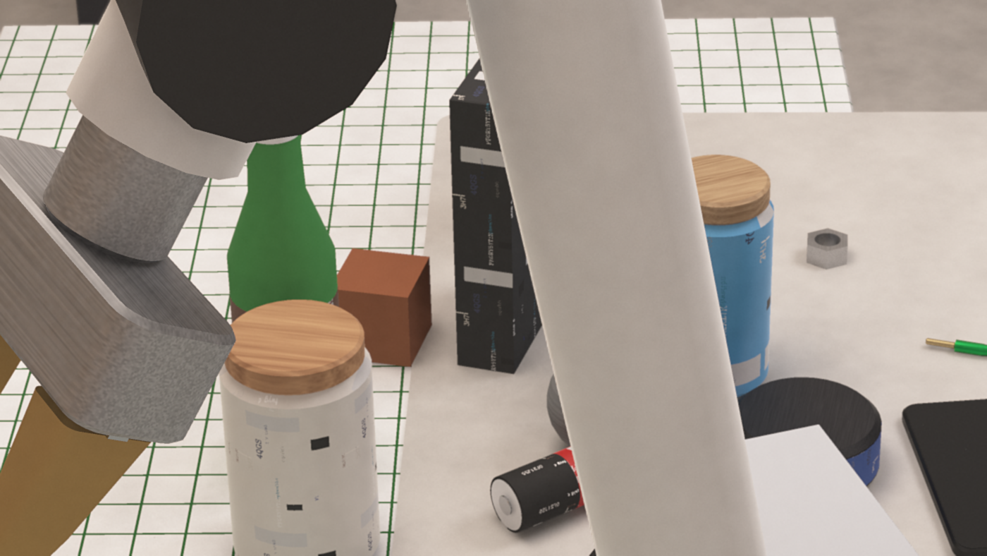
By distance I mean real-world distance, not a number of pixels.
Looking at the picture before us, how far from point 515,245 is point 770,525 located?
310mm

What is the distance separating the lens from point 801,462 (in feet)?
4.753

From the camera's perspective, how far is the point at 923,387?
5.467ft

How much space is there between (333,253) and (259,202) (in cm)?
5.5

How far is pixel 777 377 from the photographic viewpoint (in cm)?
167.8

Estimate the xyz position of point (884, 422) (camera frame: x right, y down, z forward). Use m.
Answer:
(0.228, 0.084, 1.635)

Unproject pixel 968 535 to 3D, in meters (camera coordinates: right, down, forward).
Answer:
(0.258, 0.140, 1.525)

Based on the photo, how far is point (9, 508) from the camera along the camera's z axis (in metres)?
1.051

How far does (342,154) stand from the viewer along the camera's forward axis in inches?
76.05

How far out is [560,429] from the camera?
1.588 metres

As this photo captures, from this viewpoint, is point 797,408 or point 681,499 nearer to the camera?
point 681,499

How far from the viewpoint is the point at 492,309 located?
1667mm

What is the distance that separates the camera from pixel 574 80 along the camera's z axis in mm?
1045

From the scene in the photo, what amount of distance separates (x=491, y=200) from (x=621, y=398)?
1.679ft

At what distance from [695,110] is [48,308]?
1001 millimetres

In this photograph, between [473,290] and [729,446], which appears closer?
[729,446]

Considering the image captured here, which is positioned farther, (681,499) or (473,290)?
(473,290)
